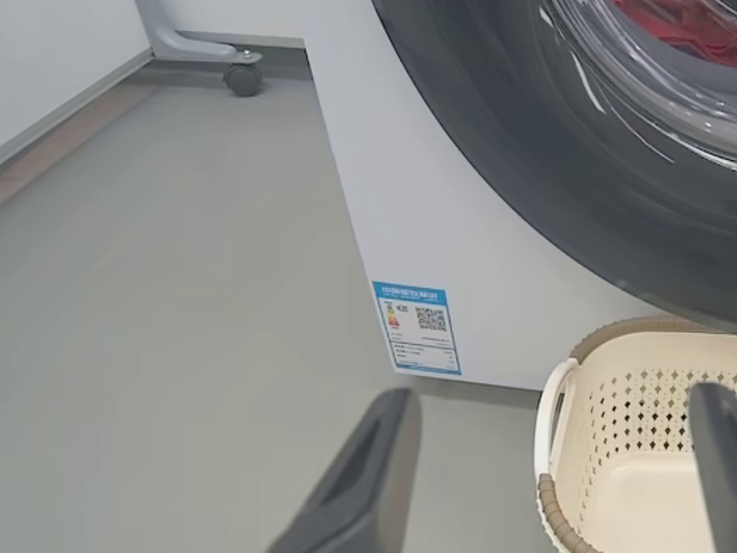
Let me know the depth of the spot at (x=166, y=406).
0.683 m
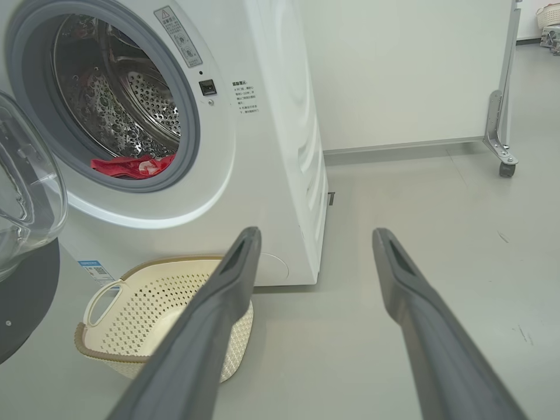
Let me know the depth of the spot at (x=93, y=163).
0.581 m
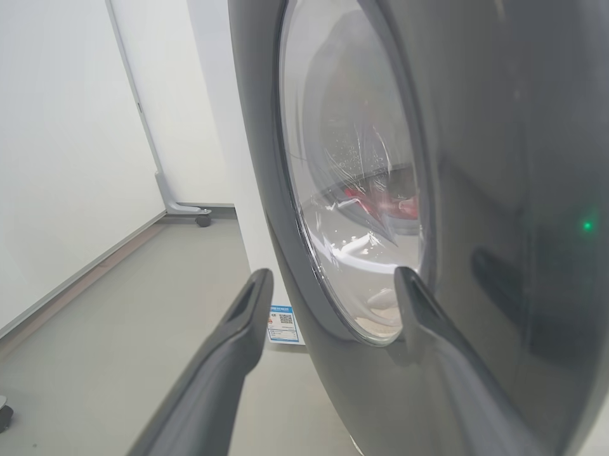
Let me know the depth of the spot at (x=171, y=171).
1.151 m
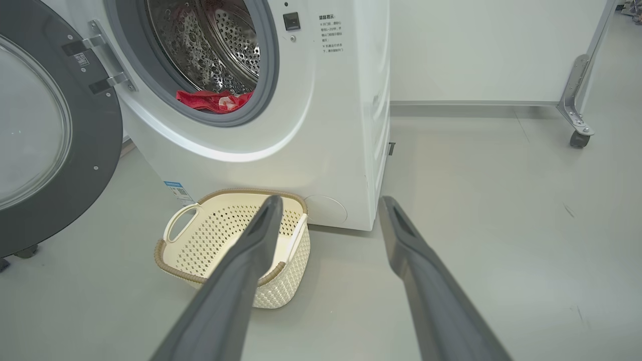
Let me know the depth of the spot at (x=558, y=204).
0.550 m
